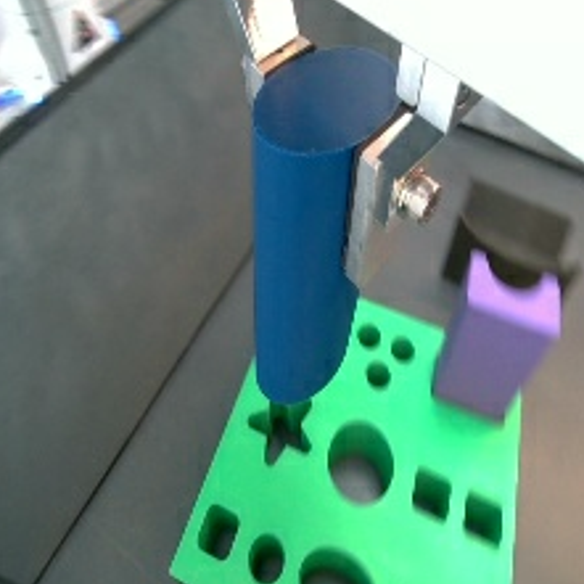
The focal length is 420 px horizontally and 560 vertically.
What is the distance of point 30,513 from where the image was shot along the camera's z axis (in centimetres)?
33.7

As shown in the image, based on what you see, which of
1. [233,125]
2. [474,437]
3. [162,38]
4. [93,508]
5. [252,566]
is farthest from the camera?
[233,125]

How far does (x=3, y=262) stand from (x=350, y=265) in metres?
0.326

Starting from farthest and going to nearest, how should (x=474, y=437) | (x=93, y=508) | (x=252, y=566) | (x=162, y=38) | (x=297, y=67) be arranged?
1. (x=162, y=38)
2. (x=93, y=508)
3. (x=474, y=437)
4. (x=252, y=566)
5. (x=297, y=67)

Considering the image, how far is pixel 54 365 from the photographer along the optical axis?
0.357 meters

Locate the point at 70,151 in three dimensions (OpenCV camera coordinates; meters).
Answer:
(-0.204, -0.097, 0.381)

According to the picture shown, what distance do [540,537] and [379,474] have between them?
13.9 centimetres

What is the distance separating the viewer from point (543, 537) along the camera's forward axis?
345 mm

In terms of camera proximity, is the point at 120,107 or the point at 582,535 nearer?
the point at 582,535

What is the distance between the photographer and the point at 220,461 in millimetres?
334

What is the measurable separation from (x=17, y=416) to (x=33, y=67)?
375 millimetres

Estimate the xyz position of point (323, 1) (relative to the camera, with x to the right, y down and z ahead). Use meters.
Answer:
(0.048, -0.327, 0.621)

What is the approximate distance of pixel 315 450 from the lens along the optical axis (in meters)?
0.336

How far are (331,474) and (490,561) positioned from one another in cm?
13.7

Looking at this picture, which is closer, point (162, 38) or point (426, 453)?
point (426, 453)

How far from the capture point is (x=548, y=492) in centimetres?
36.2

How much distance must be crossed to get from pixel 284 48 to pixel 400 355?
1.010 ft

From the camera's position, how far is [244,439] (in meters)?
0.342

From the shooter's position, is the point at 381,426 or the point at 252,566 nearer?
the point at 252,566

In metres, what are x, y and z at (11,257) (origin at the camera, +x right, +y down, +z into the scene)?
(-0.233, -0.021, 0.344)

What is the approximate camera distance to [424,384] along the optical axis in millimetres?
362

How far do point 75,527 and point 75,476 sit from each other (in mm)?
33

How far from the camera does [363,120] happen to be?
0.119 meters
